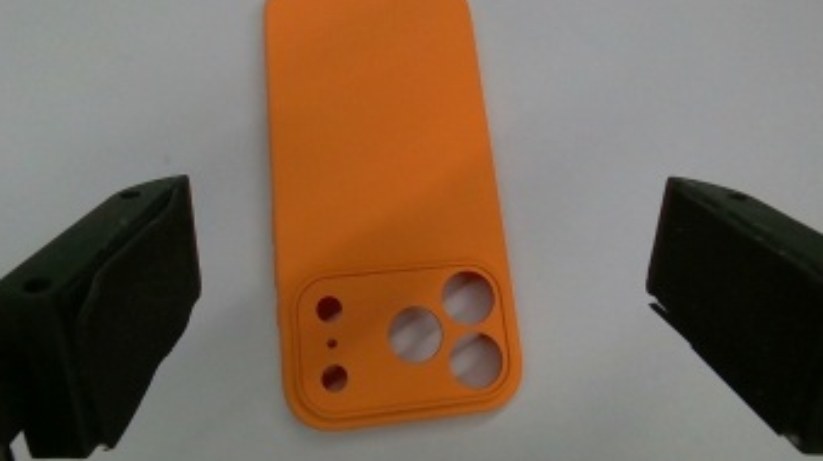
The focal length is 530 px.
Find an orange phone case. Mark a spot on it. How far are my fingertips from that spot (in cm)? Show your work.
Where the fingertips would meet: at (438, 211), depth ≈ 11.2 cm
Orange phone case: at (389, 231), depth ≈ 17.1 cm
Forward = object depth - fingertip depth = 17.1 - 11.2 = 5.9 cm
Right of the fingertips ≈ -1.0 cm
Down from the fingertips ≈ 0.8 cm
Distance = √(forward² + right² + down²) = √(5.9² + (-1.0)² + 0.8²) = 6.0 cm
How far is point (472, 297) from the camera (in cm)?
17.1
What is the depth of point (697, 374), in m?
0.18
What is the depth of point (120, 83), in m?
0.18
